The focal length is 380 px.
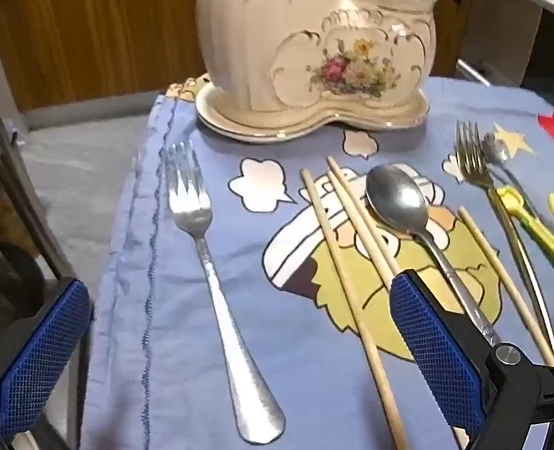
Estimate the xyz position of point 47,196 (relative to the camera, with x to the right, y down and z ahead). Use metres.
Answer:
(-0.639, -0.063, 0.908)

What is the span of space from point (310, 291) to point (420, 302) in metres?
0.094

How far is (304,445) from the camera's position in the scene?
13.6 centimetres

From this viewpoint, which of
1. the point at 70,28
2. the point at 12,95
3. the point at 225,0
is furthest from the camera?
the point at 12,95

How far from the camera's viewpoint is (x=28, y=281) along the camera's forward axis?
0.538 m

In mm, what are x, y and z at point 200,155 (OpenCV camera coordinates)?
(-52, -47, 250)

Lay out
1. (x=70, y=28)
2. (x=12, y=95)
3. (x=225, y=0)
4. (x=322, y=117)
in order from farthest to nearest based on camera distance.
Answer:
(x=12, y=95)
(x=70, y=28)
(x=322, y=117)
(x=225, y=0)

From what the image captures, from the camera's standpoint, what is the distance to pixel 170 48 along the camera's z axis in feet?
3.338

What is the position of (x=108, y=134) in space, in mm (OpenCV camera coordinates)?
(-545, -286, 1101)

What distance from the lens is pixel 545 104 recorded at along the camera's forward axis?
0.348 meters

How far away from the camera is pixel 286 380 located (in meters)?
0.157

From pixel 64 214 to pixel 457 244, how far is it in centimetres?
93.6

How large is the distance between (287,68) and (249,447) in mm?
198

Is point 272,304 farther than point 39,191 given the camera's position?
No

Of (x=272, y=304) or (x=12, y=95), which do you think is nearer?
(x=272, y=304)

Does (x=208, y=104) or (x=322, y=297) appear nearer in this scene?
(x=322, y=297)

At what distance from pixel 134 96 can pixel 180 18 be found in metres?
0.310

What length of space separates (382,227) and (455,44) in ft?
2.346

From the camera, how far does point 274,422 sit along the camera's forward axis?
0.143 meters

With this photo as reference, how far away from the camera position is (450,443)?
0.134 meters

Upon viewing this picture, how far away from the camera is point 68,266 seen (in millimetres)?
571

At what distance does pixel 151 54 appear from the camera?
3.327 feet

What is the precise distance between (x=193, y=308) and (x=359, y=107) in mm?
179
